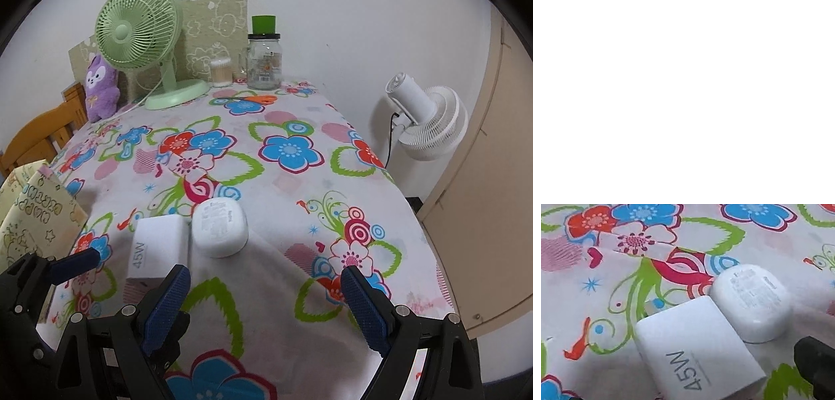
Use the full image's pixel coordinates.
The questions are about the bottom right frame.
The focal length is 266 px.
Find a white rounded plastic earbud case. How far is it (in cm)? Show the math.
Location: (751, 305)
Edges: (730, 268), (780, 336)
Size in pixels = √((780 - 730)² + (336 - 268)²) = 84 px
True size ≈ 5.1 cm
Distance = focal length × true size / size in pixels = 266 × 5.1 / 84 = 16.1 cm
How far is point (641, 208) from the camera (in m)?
0.248
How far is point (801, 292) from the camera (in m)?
0.181
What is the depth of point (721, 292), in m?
0.154
